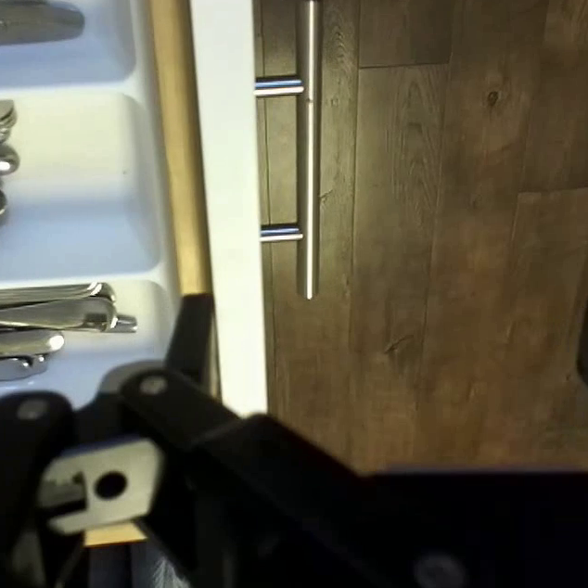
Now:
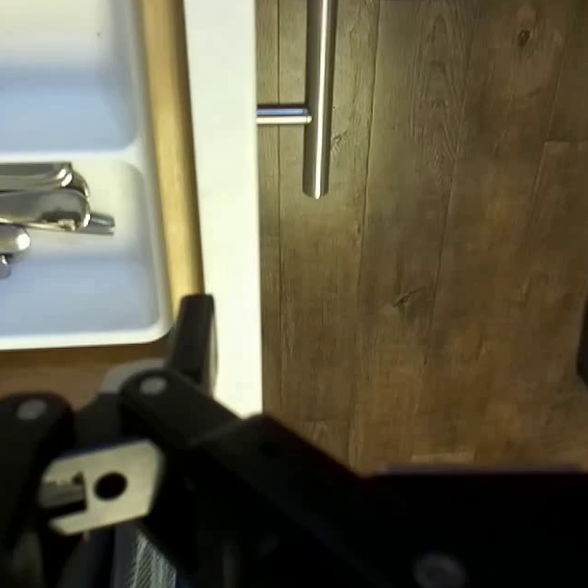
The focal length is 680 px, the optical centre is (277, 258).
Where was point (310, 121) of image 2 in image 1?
[302, 235]
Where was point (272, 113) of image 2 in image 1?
[271, 232]
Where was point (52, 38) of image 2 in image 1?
[85, 177]
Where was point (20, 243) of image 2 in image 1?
[56, 343]
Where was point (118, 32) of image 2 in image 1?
[141, 172]
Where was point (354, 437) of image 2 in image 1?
hidden
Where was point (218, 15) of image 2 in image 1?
[233, 189]
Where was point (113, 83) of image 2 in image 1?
[136, 209]
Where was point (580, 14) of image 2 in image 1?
[543, 76]
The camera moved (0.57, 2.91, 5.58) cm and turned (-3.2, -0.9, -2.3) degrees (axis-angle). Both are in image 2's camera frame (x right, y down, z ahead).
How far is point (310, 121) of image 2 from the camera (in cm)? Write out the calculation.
In image 1: (302, 235)
Lens distortion: small
Without the rotation = (302, 235) rotated by (3.2, 0.9, 2.3) degrees = (314, 198)
Parallax in y = 198 - 121 = 77 px
Pixels from centre = 198 - 258 = -60 px
Depth = (focal length · move down - pixels from centre · move ahead) / parallax = (680 · 2.91 - (-60) · 5.58) / 77 = (1978.8 - (-334.8)) / 77 = 2313.6 / 77 = 30.0 cm
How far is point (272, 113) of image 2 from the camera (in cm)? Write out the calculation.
In image 1: (271, 232)
Lens distortion: small
Without the rotation = (271, 232) rotated by (3.2, 0.9, 2.3) degrees = (283, 194)
Parallax in y = 194 - 113 = 81 px
Pixels from centre = 194 - 258 = -64 px
Depth = (focal length · move down - pixels from centre · move ahead) / parallax = (680 · 2.91 - (-64) · 5.58) / 81 = (1978.8 - (-357.12)) / 81 = 2335.92 / 81 = 28.8 cm
